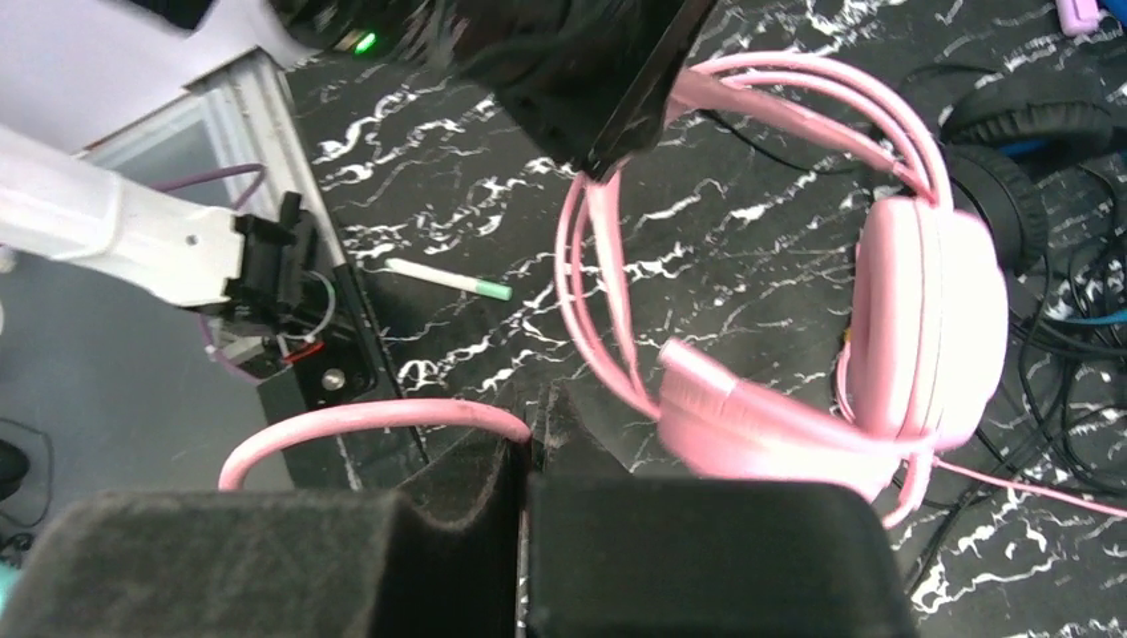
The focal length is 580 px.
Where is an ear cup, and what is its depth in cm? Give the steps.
Pixel: (996, 192)
Edges: (960, 146), (1040, 256)
Size in the image = sqrt((1040 - 960)**2 + (256 - 146)**2) = 136 px
Actual size ~ 9.1 cm
Depth = focal length * actual size / size in the image = 580 * 9.1 / 136 = 38.8 cm
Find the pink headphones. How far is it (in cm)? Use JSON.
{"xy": [921, 358], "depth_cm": 20.2}
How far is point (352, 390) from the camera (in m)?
0.524
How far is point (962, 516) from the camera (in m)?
0.425
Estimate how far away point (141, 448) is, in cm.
55.3
